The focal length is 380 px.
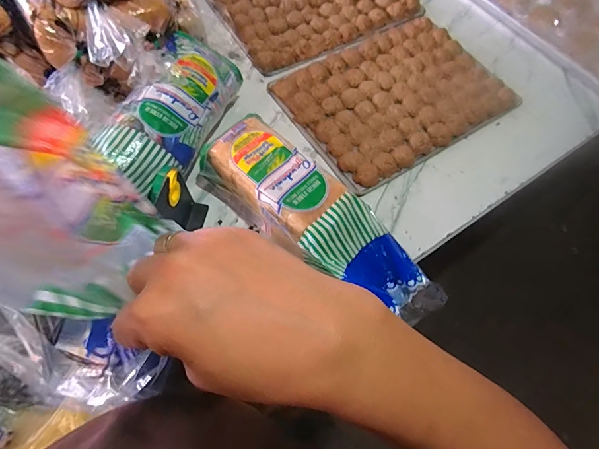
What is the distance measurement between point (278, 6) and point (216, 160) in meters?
0.508

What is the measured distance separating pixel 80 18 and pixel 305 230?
500 mm

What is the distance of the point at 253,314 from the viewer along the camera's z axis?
0.159 meters

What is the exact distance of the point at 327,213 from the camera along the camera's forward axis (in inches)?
22.06

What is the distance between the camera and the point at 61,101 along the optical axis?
0.602 metres

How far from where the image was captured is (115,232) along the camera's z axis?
0.192m

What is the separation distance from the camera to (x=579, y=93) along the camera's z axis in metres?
0.830

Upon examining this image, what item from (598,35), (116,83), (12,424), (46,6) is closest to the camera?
(12,424)

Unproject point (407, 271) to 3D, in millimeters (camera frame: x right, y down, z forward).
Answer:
(168, 74, 593)

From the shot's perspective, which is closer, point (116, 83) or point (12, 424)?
point (12, 424)

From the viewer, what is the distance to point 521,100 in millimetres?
816

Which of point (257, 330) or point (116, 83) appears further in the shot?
point (116, 83)

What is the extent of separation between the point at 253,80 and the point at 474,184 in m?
0.505

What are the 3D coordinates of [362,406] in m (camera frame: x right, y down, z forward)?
(0.027, 0.079, 0.164)

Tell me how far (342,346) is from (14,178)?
13.6cm

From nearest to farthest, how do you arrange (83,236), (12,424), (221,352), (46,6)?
(221,352)
(83,236)
(12,424)
(46,6)

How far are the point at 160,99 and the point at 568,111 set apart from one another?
82.9 centimetres

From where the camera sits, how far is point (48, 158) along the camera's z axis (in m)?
0.131

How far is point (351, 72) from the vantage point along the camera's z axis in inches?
32.25

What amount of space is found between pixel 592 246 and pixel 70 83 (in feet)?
3.765

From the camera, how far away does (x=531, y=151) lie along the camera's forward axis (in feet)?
2.488

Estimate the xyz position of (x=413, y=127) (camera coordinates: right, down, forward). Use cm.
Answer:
(22.6, -19.3, 75.2)

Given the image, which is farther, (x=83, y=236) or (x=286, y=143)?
(x=286, y=143)
